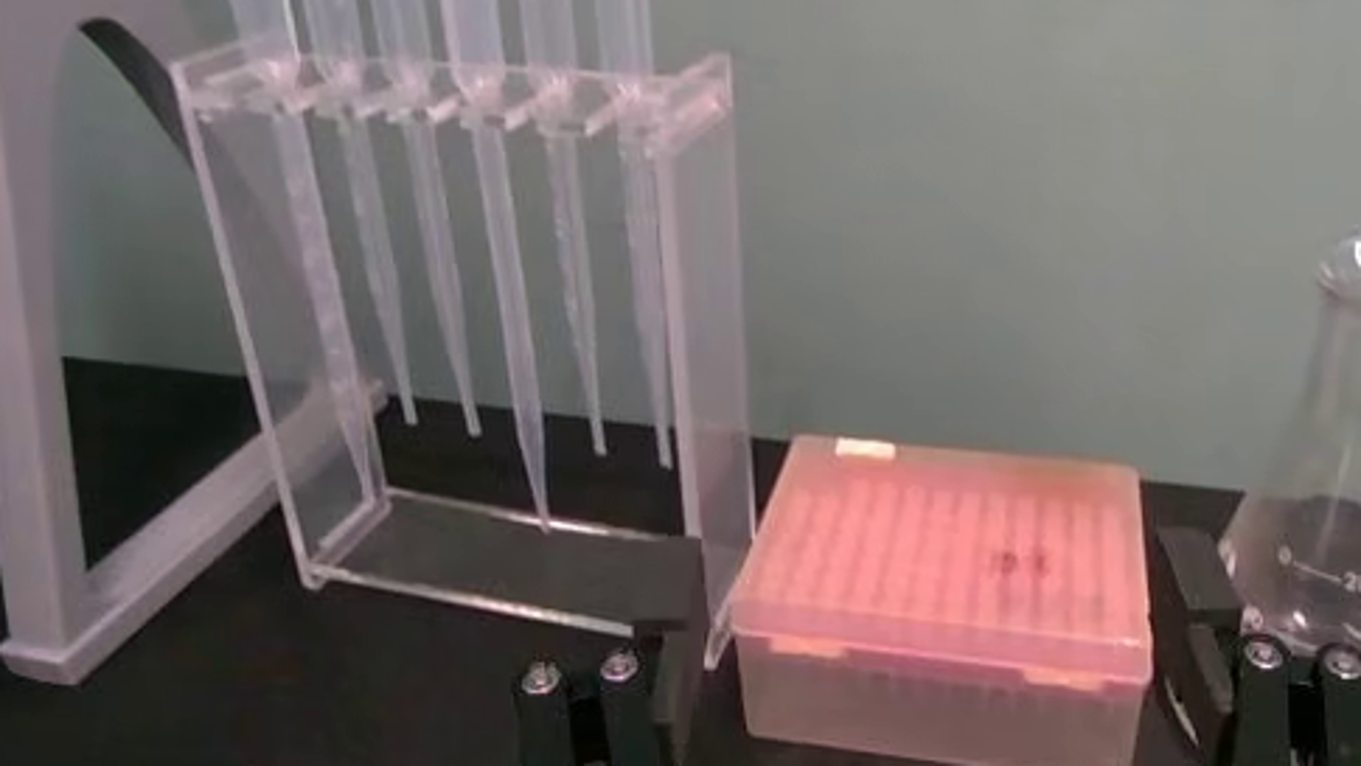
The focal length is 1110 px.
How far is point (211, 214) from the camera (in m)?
0.331
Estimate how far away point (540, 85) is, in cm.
30.7
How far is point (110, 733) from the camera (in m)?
0.329
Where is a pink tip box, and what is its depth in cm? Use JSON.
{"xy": [952, 604], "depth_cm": 30.6}
